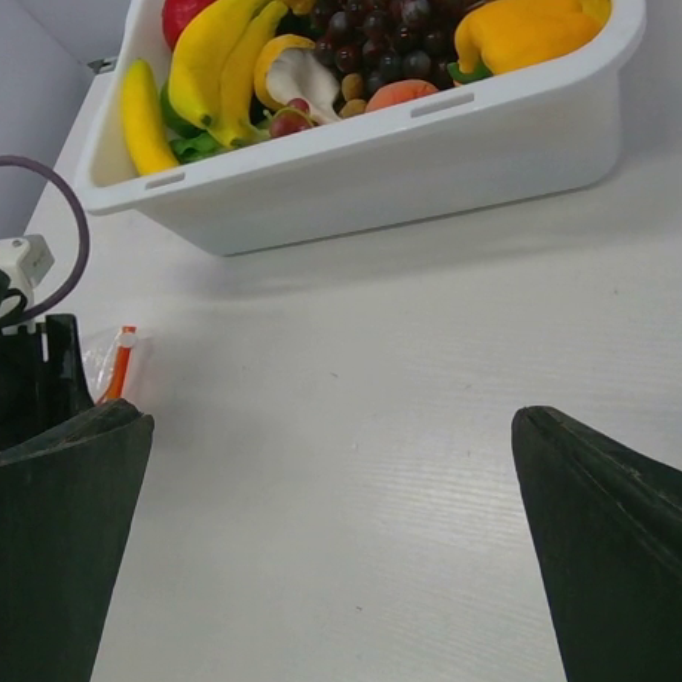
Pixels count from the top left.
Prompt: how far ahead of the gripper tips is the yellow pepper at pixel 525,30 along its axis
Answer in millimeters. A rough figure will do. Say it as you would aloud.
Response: two hundred ninety-one millimetres

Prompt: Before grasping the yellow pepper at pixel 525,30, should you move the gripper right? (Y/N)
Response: Y

